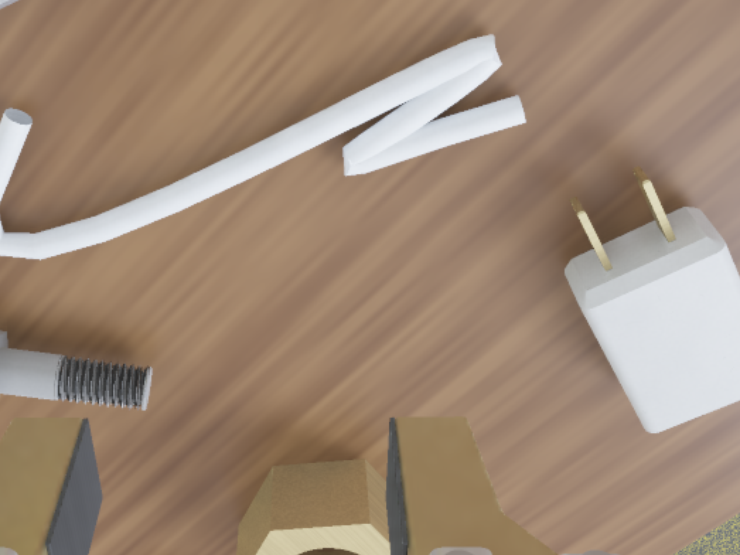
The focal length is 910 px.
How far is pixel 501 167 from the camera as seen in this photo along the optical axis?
181 millimetres

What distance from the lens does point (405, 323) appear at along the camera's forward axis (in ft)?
0.656

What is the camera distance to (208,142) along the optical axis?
0.174m

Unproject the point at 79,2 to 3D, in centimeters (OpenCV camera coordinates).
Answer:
(-5.2, -4.9, 15.8)

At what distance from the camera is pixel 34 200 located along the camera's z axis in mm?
178

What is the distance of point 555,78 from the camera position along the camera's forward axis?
17.2cm

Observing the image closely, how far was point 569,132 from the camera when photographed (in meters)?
0.178

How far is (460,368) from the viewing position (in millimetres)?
208

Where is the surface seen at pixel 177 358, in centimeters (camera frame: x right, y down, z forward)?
(-4.3, 1.8, 20.2)

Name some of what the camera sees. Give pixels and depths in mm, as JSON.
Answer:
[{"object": "charger", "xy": [671, 315], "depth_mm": 182}, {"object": "nut", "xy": [316, 521], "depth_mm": 205}, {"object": "bolt", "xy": [38, 375], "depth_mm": 187}]

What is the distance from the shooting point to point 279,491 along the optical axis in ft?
0.698
